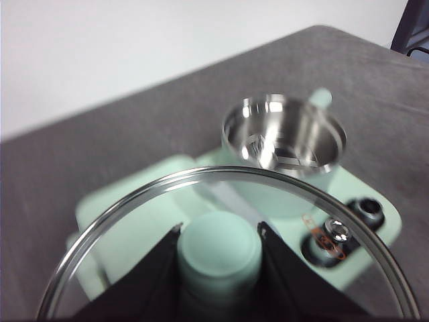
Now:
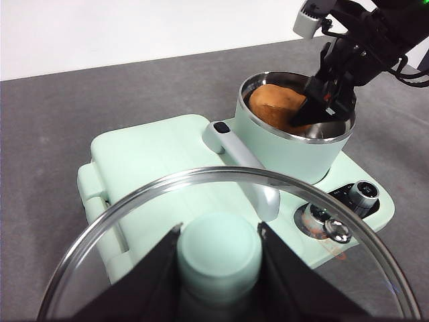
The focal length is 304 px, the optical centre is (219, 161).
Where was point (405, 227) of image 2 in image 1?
[413, 230]
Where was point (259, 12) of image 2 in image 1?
[225, 25]
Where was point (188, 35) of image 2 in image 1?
[158, 64]
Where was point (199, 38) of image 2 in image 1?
[170, 64]
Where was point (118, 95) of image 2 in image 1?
[98, 142]
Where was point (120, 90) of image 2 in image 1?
[99, 137]
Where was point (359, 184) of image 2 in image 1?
[361, 203]
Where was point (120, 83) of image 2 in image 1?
[98, 128]
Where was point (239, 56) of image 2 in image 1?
[214, 72]
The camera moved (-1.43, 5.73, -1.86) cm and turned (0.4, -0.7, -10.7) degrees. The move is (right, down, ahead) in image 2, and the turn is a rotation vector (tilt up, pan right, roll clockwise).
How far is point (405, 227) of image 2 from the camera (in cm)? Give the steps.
Match in image 1: (413, 230)
Lens distortion: small
Without the rotation = (413, 230) rotated by (-0.4, 0.7, 10.7) degrees = (402, 268)
Disparity in y = 268 - 227 = 41 px
Pixels from centre = 268 - 161 = 107 px
Depth = (focal length * move down - pixels from centre * move ahead) / disparity = (304 * 5.73 - 107 * (-1.86)) / 41 = (1741.92 - (-199.02)) / 41 = 1940.94 / 41 = 47.3 cm
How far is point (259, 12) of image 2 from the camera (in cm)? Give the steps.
Match in image 1: (225, 25)
Lens distortion: small
Without the rotation = (225, 25) rotated by (-0.4, 0.7, 10.7) degrees = (254, 31)
Disparity in y = 31 - 12 = 19 px
Pixels from centre = 31 - 161 = -130 px
Depth = (focal length * move down - pixels from centre * move ahead) / disparity = (304 * 5.73 - (-130) * (-1.86)) / 19 = (1741.92 - 241.8) / 19 = 1500.12 / 19 = 79.0 cm
